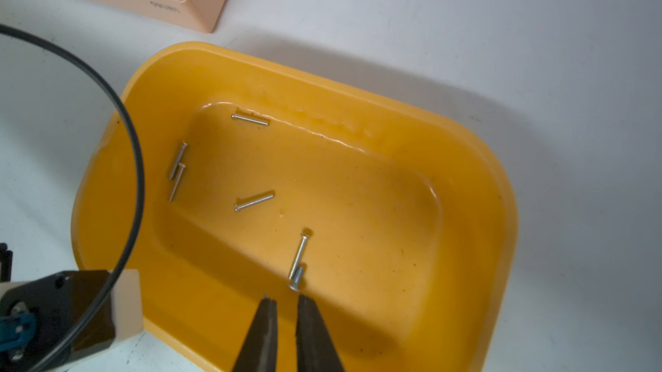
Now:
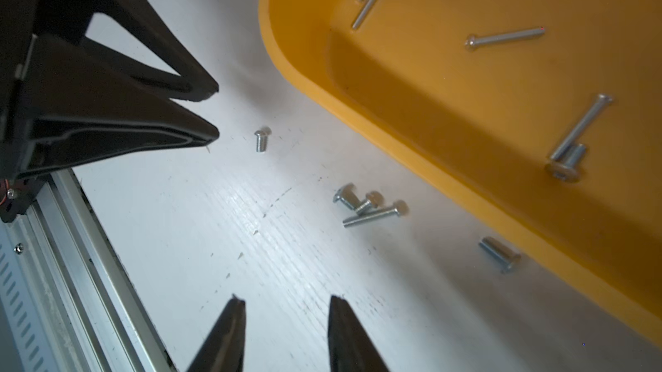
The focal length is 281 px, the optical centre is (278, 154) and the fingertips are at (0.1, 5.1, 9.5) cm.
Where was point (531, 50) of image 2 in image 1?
[269, 206]
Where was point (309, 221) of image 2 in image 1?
[161, 358]
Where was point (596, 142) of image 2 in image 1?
[309, 260]
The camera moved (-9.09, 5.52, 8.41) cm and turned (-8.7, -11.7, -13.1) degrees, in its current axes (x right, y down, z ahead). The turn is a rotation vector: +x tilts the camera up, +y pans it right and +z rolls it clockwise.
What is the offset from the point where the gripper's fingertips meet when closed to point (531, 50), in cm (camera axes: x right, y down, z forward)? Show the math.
Match in image 1: (269, 206)
Lens distortion: small
With the camera's turn undone = (269, 206) rotated by (8.7, 11.7, 13.1) degrees = (319, 166)
Disparity in x = 319 - 531 = -212 px
Pixels from centre = 319 - 278 = 41 px
Depth = (focal length · move right - pixels from centre · move ahead) / disparity = (281 · (-9.09) - 41 · 8.41) / (-212) = (-2554.29 - 344.81) / (-212) = -2899.1 / (-212) = 13.7 cm
Right of the camera ≈ 12.4 cm
Down from the camera ≈ -4.8 cm
From the fingertips = (right, down, depth) - fingertips = (12.4, -4.8, 13.7) - (0.1, 5.1, 9.5) = (12.3, -9.9, 4.2) cm
Between the fingers? no
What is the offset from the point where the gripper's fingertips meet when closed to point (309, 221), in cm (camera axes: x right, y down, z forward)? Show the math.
Match in image 1: (161, 358)
Lens distortion: small
With the camera's turn undone = (161, 358) rotated by (8.7, 11.7, 13.1) degrees = (198, 268)
Disparity in x = 198 - 309 = -111 px
Pixels from centre = 198 - 278 = -80 px
Depth = (focal length · move right - pixels from centre · move ahead) / disparity = (281 · (-9.09) - (-80) · 8.41) / (-111) = (-2554.29 - (-672.8)) / (-111) = -1881.49 / (-111) = 17.0 cm
Right of the camera ≈ 1.8 cm
Down from the camera ≈ 3.8 cm
From the fingertips = (right, down, depth) - fingertips = (1.8, 3.8, 17.0) - (0.1, 5.1, 9.5) = (1.7, -1.3, 7.5) cm
Between the fingers? no
